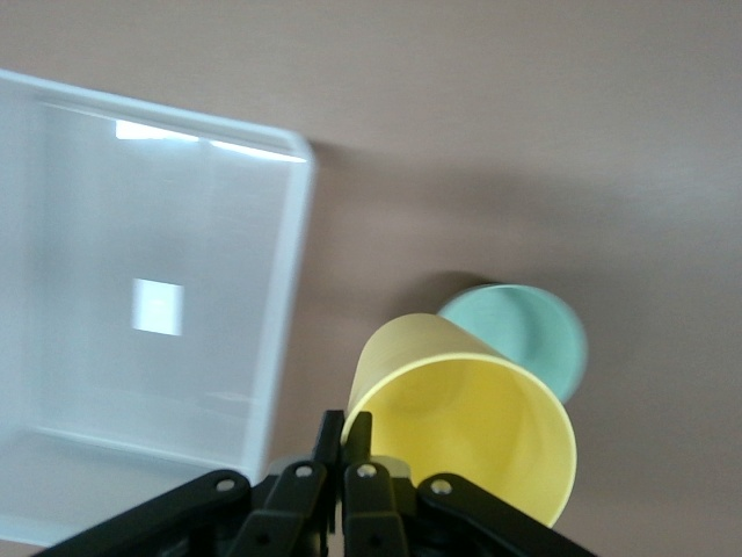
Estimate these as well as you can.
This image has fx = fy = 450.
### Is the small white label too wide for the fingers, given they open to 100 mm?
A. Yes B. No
B

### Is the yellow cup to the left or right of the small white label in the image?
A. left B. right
B

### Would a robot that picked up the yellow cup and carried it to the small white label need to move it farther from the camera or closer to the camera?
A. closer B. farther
B

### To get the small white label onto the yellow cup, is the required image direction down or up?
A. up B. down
B

